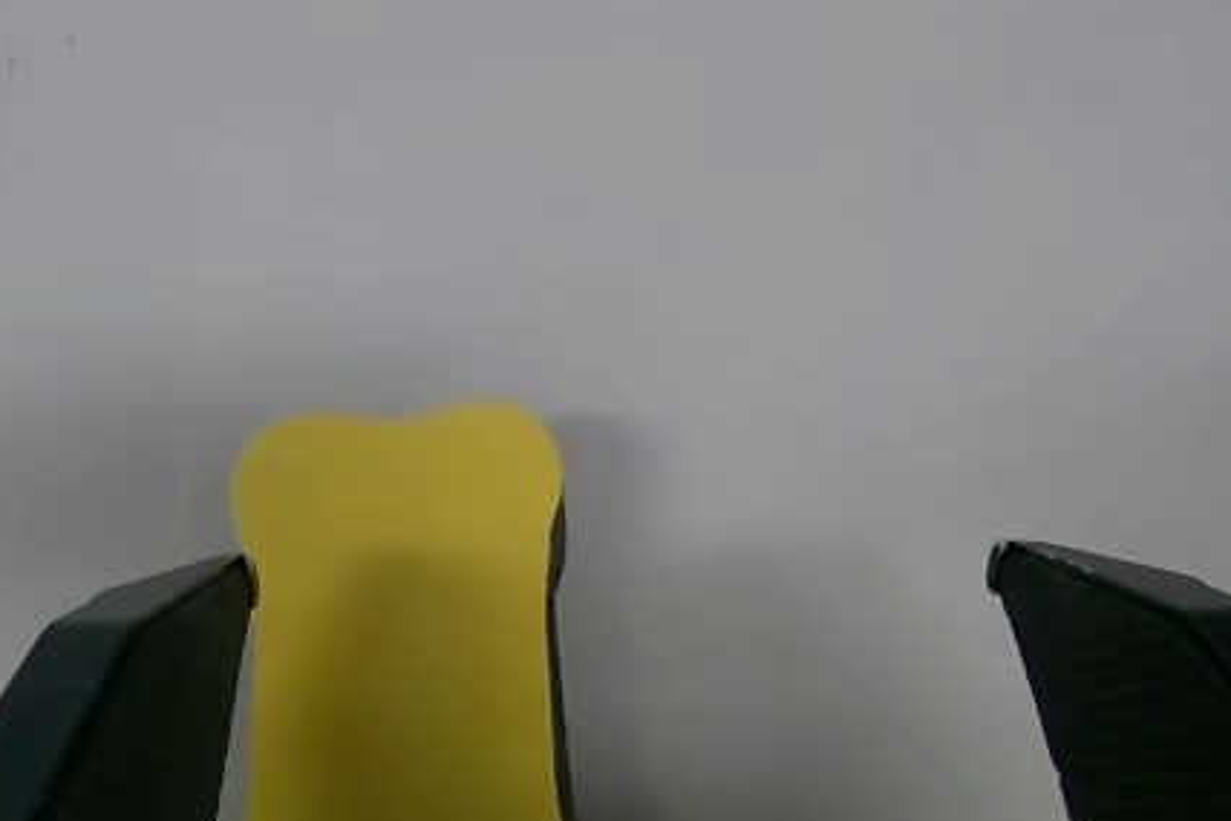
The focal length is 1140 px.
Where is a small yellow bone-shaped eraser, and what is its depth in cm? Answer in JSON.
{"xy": [407, 721], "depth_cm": 11.0}
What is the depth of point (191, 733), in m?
0.09
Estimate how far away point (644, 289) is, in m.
0.15
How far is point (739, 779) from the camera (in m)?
0.12
